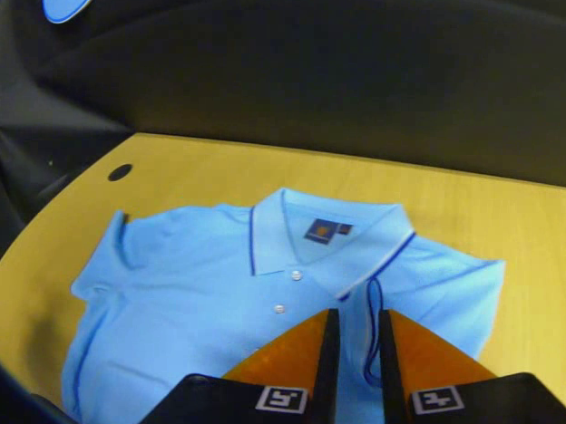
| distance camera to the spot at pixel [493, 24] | 133 mm. |
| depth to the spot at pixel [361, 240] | 264 mm. |
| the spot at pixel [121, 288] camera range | 281 mm. |
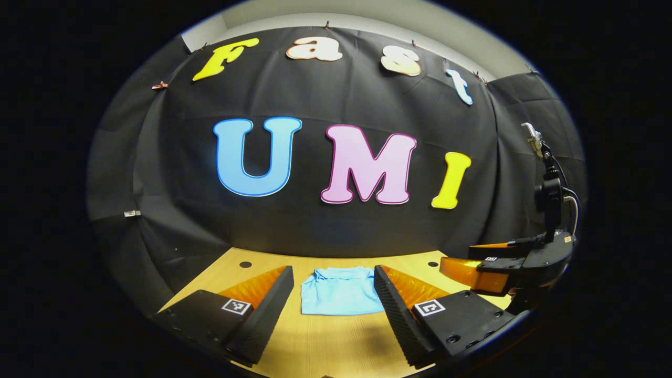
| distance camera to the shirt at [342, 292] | 463 mm. |
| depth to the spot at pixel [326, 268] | 616 mm. |
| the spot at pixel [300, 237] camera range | 651 mm. |
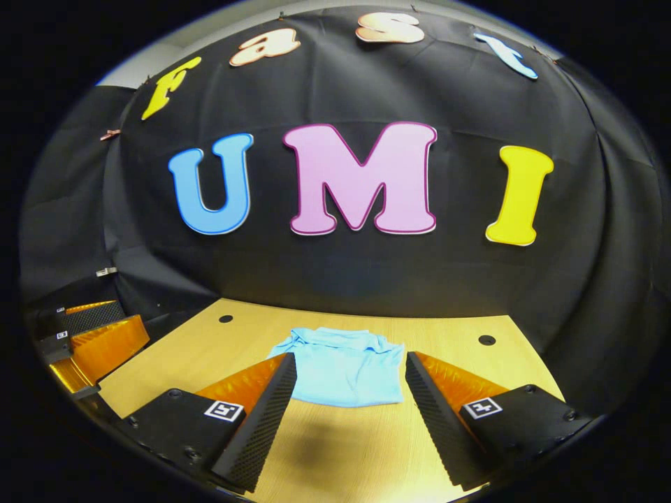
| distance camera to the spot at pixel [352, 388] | 385 mm. |
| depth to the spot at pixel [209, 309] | 731 mm. |
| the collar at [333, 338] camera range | 572 mm. |
